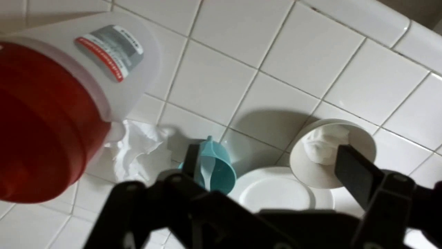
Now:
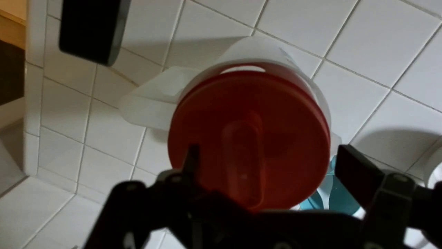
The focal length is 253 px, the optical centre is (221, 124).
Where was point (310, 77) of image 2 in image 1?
[180, 57]
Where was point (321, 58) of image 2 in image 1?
[186, 37]
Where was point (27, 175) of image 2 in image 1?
out of view
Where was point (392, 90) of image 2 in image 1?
[259, 70]
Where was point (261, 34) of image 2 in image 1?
[121, 10]
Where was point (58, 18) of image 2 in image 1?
out of view
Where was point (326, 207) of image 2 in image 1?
[209, 187]
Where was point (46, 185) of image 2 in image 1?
out of view
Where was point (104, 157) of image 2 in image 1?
out of view
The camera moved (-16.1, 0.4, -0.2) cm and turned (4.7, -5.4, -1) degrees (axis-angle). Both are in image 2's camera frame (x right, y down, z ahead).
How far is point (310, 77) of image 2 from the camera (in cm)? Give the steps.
Match in image 1: (180, 57)
Lens distortion: small
With the camera's turn undone = (180, 57) rotated by (-4.7, 5.4, 1) degrees = (206, 79)
Parallax in x = 206 − 310 = -104 px
Pixels from centre = 206 − 221 = -15 px
Depth = (focal length × move right − pixels from centre × move ahead) / parallax = (253 × (-16.1) − (-15) × (-0.2)) / (-104) = (-4073.3 − 3) / (-104) = -4076.3 / (-104) = 39.2 cm
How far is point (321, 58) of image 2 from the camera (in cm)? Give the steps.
Match in image 1: (186, 37)
Lens distortion: small
With the camera's turn undone = (186, 37) rotated by (-4.7, 5.4, 1) degrees = (212, 60)
Parallax in x = 212 − 321 = -109 px
Pixels from centre = 212 − 221 = -9 px
Depth = (focal length × move right − pixels from centre × move ahead) / parallax = (253 × (-16.1) − (-9) × (-0.2)) / (-109) = (-4073.3 − 1.8) / (-109) = -4075.1 / (-109) = 37.4 cm
